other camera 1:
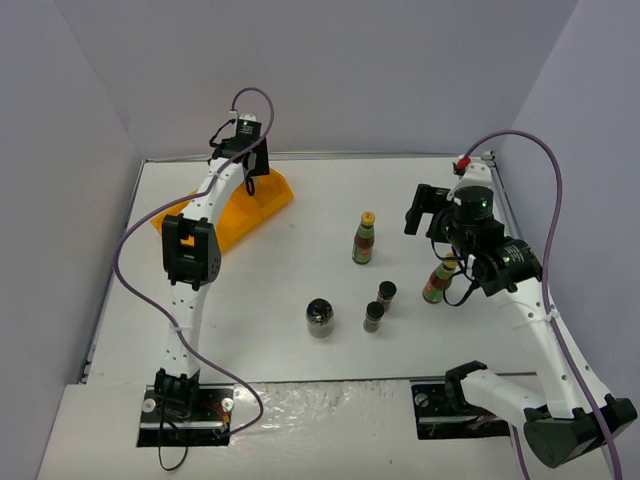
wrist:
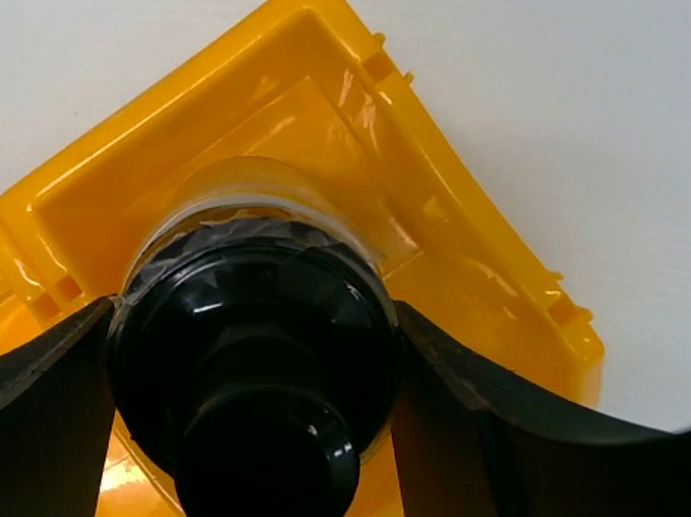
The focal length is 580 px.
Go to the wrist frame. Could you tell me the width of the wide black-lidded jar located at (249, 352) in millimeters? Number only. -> 54
